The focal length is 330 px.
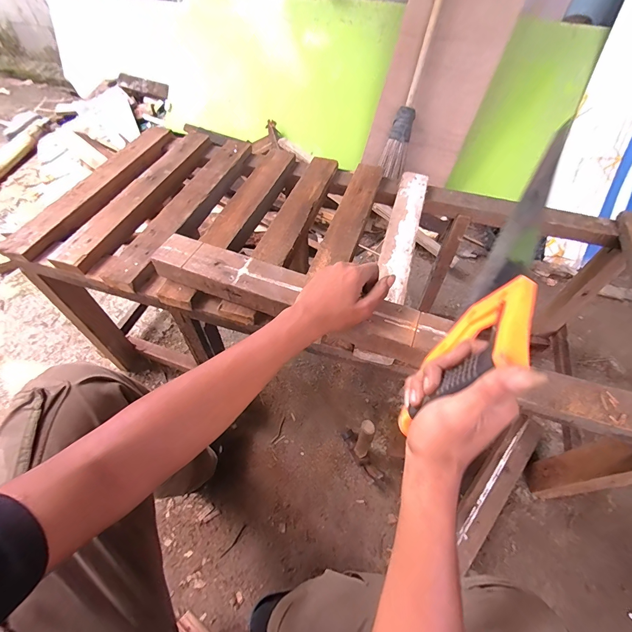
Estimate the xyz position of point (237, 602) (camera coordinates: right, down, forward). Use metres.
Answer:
(-0.154, 0.560, 0.650)

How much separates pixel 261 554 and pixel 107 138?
5.620 ft

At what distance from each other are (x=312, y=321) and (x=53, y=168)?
5.516 ft

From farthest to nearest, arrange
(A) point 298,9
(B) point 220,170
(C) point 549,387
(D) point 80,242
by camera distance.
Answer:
(A) point 298,9 → (B) point 220,170 → (D) point 80,242 → (C) point 549,387

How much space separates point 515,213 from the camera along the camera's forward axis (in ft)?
2.239

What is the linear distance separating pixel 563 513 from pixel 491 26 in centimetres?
132.4

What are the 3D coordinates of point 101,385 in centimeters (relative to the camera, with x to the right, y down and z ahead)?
(-23.3, 7.5, 36.2)

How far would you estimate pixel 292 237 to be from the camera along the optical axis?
589 mm

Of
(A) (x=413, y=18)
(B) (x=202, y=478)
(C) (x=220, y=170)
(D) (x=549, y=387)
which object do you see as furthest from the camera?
(A) (x=413, y=18)

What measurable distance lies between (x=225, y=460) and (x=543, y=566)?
69.6 centimetres

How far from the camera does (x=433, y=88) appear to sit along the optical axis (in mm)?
1095

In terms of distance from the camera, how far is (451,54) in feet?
3.460

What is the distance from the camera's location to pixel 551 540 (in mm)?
688

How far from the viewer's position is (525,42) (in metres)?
1.019

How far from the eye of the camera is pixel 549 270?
3.659ft

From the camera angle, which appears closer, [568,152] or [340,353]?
[340,353]

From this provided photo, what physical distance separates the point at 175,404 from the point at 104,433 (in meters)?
0.057

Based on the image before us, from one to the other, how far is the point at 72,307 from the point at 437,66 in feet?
4.099

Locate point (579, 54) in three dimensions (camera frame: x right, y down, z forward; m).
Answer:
(0.834, -0.826, 1.054)

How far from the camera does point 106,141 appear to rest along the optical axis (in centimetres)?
147.8

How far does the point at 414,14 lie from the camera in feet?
3.426

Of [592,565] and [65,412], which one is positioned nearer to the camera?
[65,412]

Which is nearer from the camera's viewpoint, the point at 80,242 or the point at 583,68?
the point at 80,242
